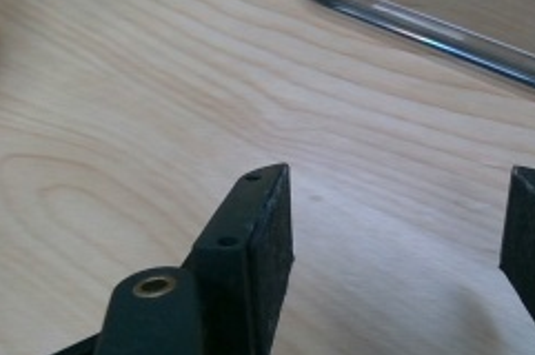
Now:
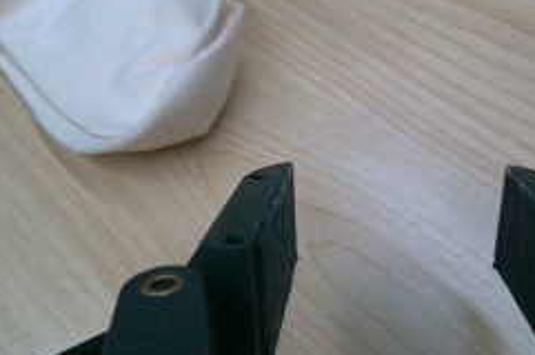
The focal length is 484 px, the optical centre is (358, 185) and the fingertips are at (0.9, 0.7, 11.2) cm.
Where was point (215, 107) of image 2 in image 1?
out of view
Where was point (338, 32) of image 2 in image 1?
[95, 2]
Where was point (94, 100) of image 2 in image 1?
out of view
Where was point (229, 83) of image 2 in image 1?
out of view
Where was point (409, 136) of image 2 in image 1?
[148, 87]
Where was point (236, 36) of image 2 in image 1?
out of view
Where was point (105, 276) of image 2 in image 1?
out of view
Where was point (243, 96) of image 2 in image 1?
out of view
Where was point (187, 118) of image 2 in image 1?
out of view
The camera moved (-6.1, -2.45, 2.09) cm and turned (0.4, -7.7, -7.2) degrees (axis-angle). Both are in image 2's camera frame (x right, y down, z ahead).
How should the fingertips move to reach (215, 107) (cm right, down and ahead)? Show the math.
Match in image 1: out of view, so can't triangulate
Depth ≈ 15.0 cm
Right of the camera = (x - centre x) · depth / focal length = (215 - 358) · 15.0 / 484 = -4.4 cm
Down from the camera = (y - centre y) · depth / focal length = (107 - 185) · 15.0 / 484 = -2.4 cm
From the fingertips = (right, down, depth) - fingertips = (-4.4, -2.4, 15.0) - (0.9, 0.7, 11.2) = (-5.3, -3.1, 3.8) cm
Between the fingers? no
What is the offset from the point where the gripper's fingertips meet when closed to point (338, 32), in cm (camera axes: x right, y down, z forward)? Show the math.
Match in image 1: (95, 2)
Lens distortion: small
Corrected for the turn = (95, 2) rotated by (-0.4, 7.7, 7.2) degrees = (197, -10)
Shift in x = 197 - 338 = -141 px
Pixels from centre = 197 - 358 = -161 px
Depth = (focal length · move right - pixels from centre · move ahead) / shift = (484 · (-6.1) - (-161) · 2.09) / (-141) = (-2952.4 - (-336.49)) / (-141) = -2615.91 / (-141) = 18.6 cm
Right of the camera = (x - centre x) · depth / focal length = (338 - 358) · 18.6 / 484 = -0.8 cm
Down from the camera = (y - centre y) · depth / focal length = (32 - 185) · 18.6 / 484 = -5.9 cm
From the fingertips = (right, down, depth) - fingertips = (-0.8, -5.9, 18.6) - (0.9, 0.7, 11.2) = (-1.7, -6.6, 7.4) cm
Between the fingers? no
